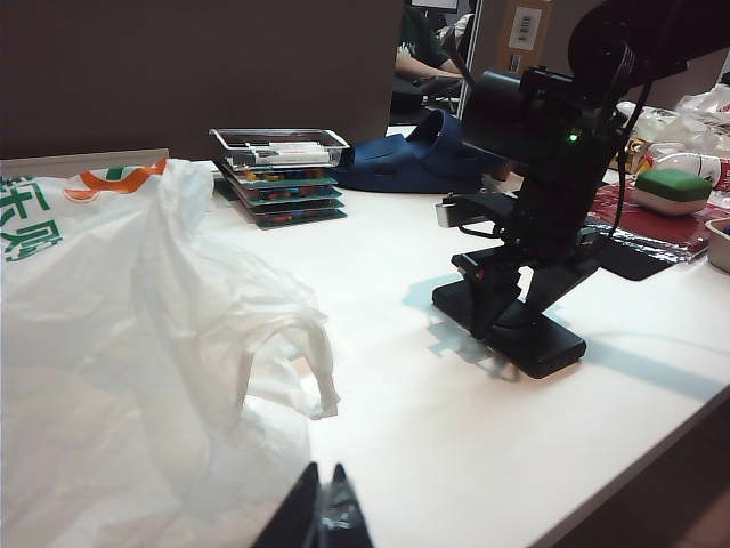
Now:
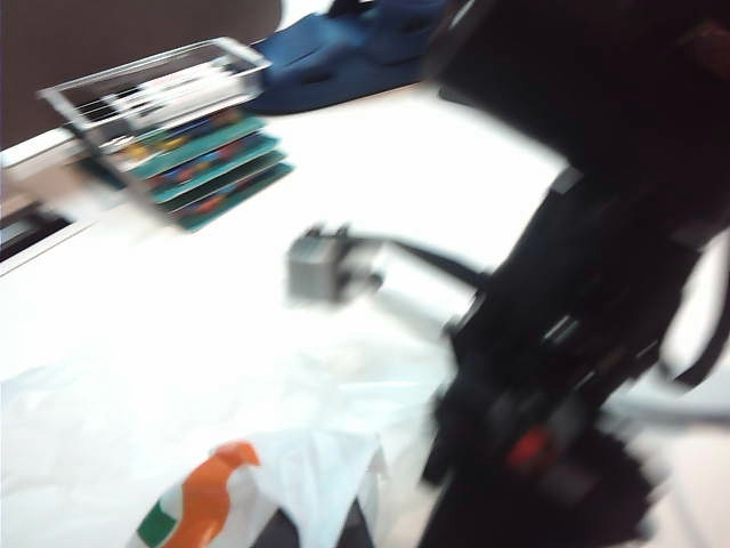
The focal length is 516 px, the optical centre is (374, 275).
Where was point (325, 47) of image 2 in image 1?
[398, 153]
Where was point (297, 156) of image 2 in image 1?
[350, 210]
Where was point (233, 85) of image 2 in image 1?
[325, 155]
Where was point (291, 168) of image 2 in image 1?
[344, 215]
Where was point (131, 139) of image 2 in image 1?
[251, 167]
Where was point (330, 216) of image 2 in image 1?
[356, 243]
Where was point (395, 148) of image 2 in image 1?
[421, 223]
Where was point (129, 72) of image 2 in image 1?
[264, 134]
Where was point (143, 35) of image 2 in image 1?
[282, 121]
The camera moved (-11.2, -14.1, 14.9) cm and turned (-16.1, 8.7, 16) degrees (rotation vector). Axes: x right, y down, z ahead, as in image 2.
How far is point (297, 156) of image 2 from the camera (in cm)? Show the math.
Match in image 1: (350, 210)
Lens distortion: small
With the camera's turn undone = (350, 210) rotated by (16.1, -8.7, -16) degrees = (225, 74)
Disparity in y = 74 - 156 = -82 px
Pixels from centre = 74 - 275 = -201 px
Depth = (focal length * move down - pixels from centre * move ahead) / disparity = (516 * (-14.1) - (-201) * 14.9) / (-82) = (-7275.6 - (-2994.9)) / (-82) = -4280.7 / (-82) = 52.2 cm
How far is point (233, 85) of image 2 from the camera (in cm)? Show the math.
Match in image 1: (325, 155)
Lens distortion: small
With the camera's turn undone = (325, 155) rotated by (16.1, -8.7, -16) degrees = (176, 15)
Disparity in y = 15 - 85 = -70 px
Pixels from centre = 15 - 275 = -260 px
Depth = (focal length * move down - pixels from centre * move ahead) / disparity = (516 * (-14.1) - (-260) * 14.9) / (-70) = (-7275.6 - (-3874)) / (-70) = -3401.6 / (-70) = 48.6 cm
